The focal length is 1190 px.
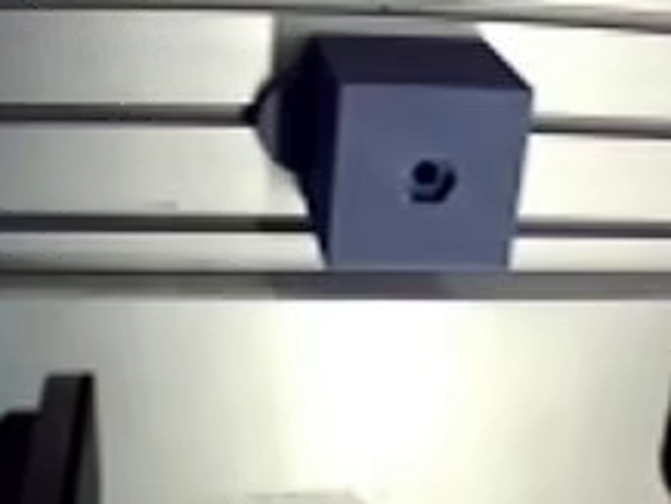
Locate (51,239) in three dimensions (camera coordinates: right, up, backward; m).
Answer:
(-0.124, 0.005, -0.510)

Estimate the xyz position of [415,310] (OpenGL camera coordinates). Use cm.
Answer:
(3.7, -2.7, -54.2)

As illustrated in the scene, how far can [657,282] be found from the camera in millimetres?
566

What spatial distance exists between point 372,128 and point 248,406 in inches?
6.79

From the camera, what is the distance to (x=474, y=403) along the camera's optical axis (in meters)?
0.57

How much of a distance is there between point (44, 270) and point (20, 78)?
0.296 ft

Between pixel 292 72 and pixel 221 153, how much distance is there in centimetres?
4.8

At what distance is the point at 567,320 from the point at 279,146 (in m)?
0.17

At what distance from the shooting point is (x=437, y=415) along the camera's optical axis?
569 mm

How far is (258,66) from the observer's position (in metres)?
0.49

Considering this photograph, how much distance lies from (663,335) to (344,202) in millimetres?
209

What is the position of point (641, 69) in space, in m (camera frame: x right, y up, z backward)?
(0.139, 0.081, -0.518)

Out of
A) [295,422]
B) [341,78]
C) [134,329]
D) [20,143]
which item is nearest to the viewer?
[341,78]

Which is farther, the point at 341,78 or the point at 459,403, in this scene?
the point at 459,403

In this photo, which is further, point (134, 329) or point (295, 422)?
point (295, 422)

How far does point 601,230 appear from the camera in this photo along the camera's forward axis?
0.55 metres

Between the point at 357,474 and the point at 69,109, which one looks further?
the point at 357,474

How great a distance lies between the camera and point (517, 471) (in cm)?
59.1

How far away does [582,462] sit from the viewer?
596mm

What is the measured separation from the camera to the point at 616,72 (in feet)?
1.70

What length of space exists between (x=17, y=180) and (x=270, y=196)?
0.360ft

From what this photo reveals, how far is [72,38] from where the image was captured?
0.47m

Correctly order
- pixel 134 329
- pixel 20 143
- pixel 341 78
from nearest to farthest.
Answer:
pixel 341 78 → pixel 20 143 → pixel 134 329
